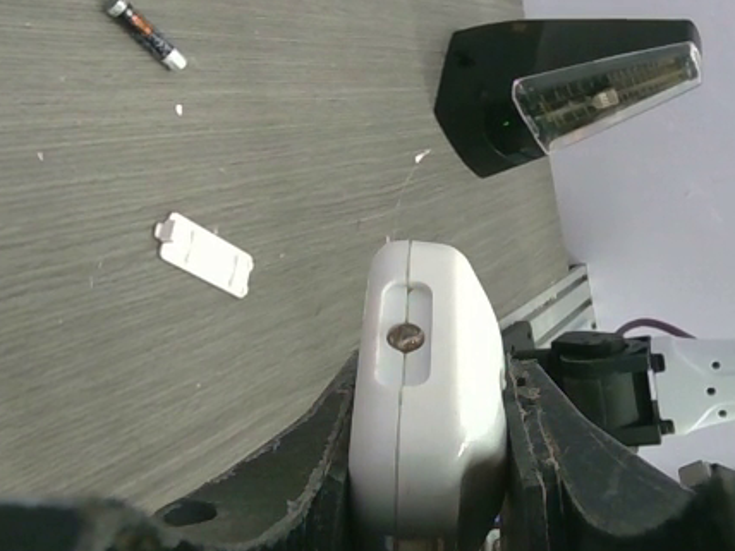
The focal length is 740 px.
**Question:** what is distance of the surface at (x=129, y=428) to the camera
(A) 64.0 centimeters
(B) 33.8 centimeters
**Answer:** (B) 33.8 centimeters

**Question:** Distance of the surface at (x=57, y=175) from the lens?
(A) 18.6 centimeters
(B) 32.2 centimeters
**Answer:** (B) 32.2 centimeters

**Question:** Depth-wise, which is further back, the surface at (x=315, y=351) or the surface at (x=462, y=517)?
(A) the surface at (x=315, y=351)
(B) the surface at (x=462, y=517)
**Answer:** (A) the surface at (x=315, y=351)

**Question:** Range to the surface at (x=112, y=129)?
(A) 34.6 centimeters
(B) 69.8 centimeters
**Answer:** (A) 34.6 centimeters

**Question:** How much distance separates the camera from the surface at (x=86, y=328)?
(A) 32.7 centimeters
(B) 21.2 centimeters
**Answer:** (A) 32.7 centimeters

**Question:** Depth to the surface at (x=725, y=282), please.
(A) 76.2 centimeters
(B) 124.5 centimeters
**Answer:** (A) 76.2 centimeters

